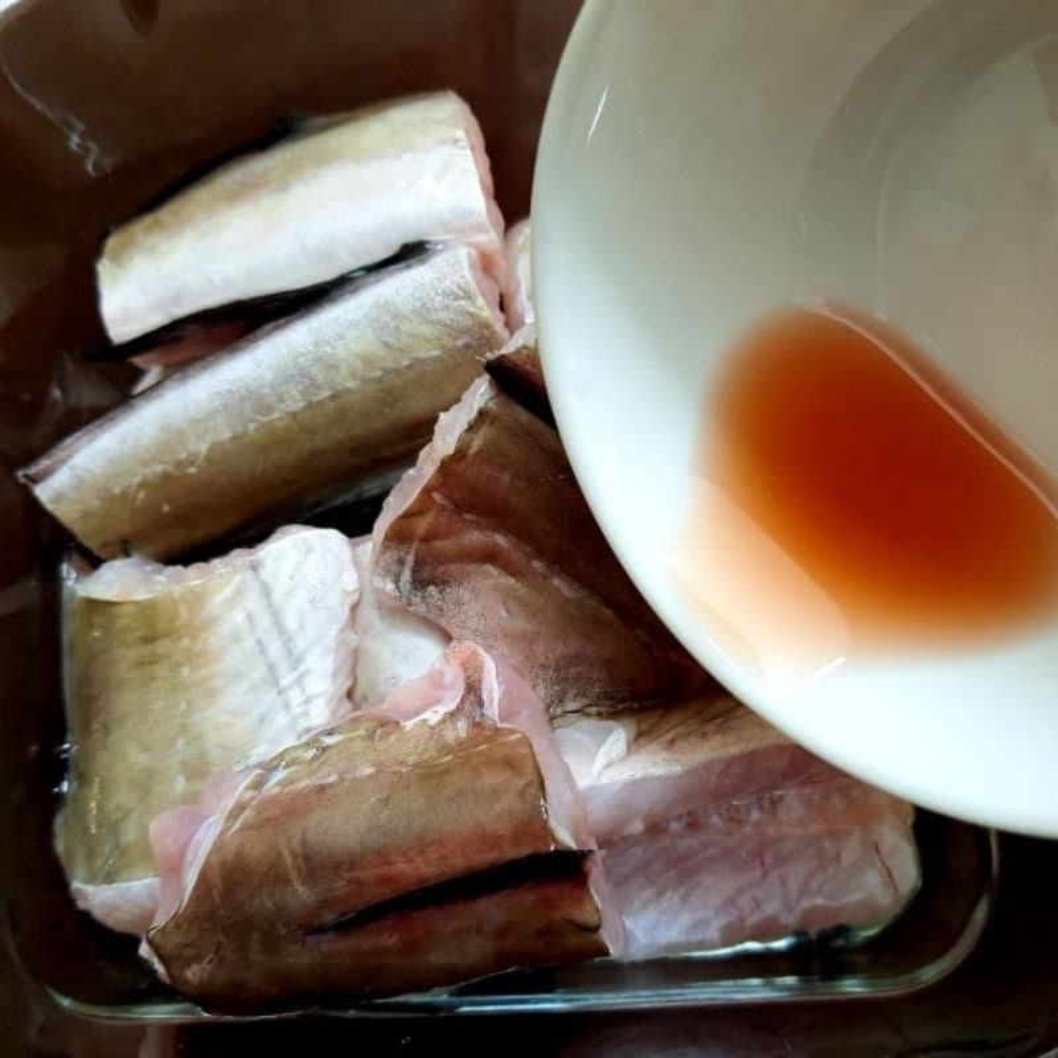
Question: What's the overall length of the raw fish piece located at column 277, row 414?
Answer: 3.6 inches

Question: Estimate the distance from the camera to the clear glass tray.
Answer: 13.9 inches

Question: depth of the raw fish piece located at column 277, row 414
Answer: 13.3 inches

